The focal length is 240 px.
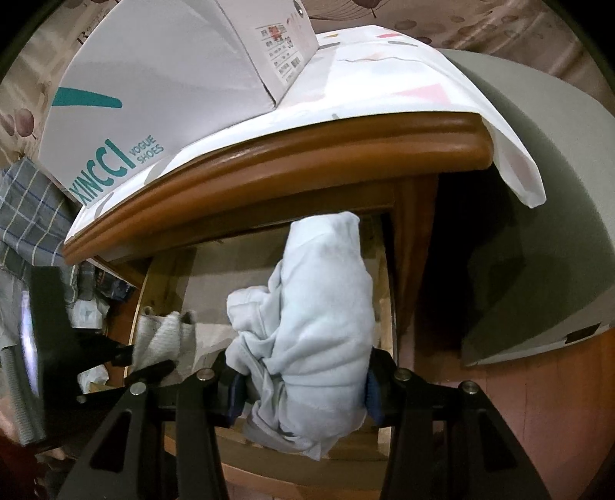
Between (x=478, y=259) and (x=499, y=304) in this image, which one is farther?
(x=478, y=259)

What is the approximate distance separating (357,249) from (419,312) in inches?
17.71

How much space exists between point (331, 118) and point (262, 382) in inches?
4.05

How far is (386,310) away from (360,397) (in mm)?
117

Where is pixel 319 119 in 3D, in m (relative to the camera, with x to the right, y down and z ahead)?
(0.006, -0.056, 0.078)

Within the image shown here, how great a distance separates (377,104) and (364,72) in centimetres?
5.7

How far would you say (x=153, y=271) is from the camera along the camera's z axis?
13.36 inches

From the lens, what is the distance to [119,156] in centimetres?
12.8

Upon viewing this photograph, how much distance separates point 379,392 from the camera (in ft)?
0.231

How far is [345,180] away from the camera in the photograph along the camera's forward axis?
0.306 ft

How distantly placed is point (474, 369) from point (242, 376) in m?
0.511

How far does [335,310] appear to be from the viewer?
8.0cm

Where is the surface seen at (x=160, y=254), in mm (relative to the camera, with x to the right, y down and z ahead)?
(-248, -18, 357)

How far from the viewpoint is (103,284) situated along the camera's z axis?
0.740m

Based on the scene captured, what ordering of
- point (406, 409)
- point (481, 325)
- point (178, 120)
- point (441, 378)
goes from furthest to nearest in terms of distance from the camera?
1. point (441, 378)
2. point (481, 325)
3. point (178, 120)
4. point (406, 409)

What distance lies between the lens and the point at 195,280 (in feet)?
1.227

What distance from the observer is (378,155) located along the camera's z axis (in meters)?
0.081

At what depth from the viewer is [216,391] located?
7.3 centimetres

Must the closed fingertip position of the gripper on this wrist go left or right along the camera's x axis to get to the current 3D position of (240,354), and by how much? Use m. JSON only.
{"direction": "left", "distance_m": 0.025}

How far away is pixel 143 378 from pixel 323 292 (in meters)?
0.185

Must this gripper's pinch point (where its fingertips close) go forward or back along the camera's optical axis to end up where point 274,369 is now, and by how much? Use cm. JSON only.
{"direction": "back", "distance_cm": 5.0}

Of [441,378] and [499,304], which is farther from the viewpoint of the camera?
[441,378]

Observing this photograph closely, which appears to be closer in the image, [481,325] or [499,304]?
[499,304]

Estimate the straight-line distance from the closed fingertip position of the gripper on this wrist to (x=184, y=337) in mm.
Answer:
129

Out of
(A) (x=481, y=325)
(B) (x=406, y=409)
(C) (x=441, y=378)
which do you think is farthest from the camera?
(C) (x=441, y=378)

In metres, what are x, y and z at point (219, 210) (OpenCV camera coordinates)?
(-0.045, -0.029, 0.118)

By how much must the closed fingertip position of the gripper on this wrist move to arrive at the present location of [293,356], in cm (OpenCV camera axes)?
(-0.4, -0.5, -5.3)
